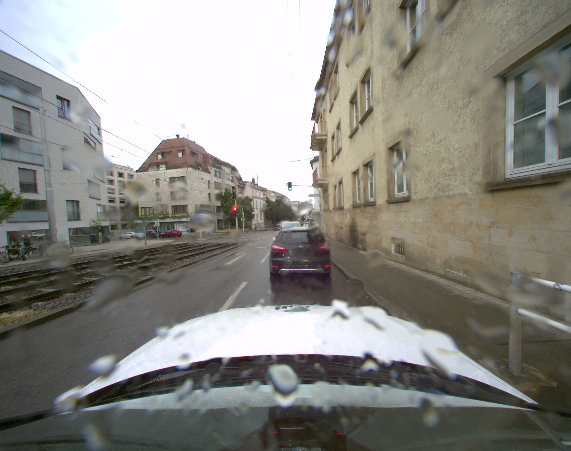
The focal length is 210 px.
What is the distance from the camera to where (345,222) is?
13.8 m

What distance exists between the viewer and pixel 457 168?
438 centimetres

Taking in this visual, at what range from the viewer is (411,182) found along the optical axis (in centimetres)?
603

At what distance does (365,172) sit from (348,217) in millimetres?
3493

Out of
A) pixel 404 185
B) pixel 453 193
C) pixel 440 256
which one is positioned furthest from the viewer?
pixel 404 185

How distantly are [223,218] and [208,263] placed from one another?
4746 centimetres

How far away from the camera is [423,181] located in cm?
554

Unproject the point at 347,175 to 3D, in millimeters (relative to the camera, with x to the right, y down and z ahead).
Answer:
(3464, -2879, 12710)

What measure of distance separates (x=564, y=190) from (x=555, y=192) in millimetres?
87

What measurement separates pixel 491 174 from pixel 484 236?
1081 mm

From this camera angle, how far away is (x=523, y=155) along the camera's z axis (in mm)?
3727

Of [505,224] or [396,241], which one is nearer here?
[505,224]

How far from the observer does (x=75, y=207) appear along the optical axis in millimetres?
25240

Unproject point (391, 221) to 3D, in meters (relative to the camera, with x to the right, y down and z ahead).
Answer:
(3.52, -0.10, 7.35)

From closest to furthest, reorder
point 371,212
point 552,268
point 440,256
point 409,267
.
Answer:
1. point 552,268
2. point 440,256
3. point 409,267
4. point 371,212

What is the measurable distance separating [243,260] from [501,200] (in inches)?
335

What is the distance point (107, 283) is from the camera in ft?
22.0

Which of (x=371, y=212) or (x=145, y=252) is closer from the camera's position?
(x=371, y=212)

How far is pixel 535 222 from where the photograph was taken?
9.93 feet

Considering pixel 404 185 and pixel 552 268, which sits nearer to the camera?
pixel 552 268

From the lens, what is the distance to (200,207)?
50.7m

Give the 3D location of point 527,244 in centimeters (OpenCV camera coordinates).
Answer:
(352, 29, 316)

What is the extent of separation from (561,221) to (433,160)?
2.76 metres
